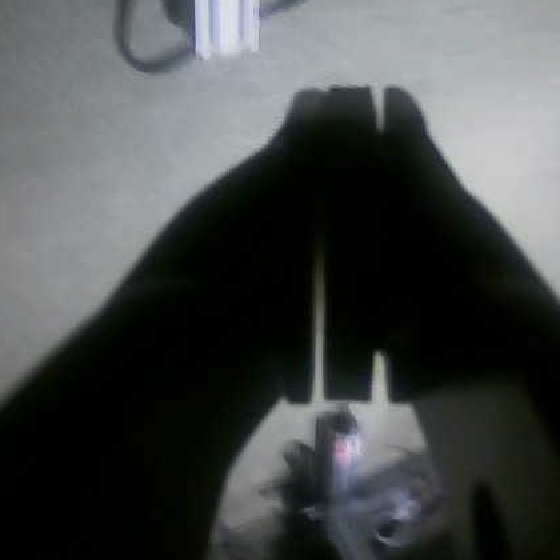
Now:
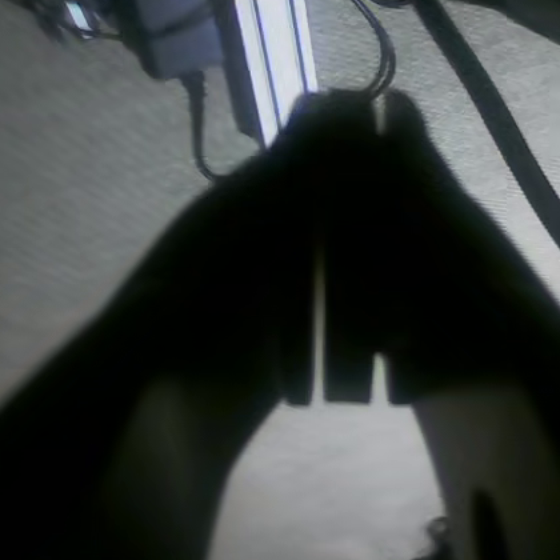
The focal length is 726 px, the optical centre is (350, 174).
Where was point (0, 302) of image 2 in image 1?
out of view
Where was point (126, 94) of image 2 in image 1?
out of view
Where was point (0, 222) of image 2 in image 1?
out of view
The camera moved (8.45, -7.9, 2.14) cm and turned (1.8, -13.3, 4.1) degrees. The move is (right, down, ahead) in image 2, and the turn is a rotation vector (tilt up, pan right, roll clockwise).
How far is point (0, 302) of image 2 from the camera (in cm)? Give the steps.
Match in image 1: out of view, so can't triangulate
Depth by eye ≈ 70.8 cm
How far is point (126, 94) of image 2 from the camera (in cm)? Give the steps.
Match in image 1: out of view, so can't triangulate
Depth by eye ≈ 62.3 cm
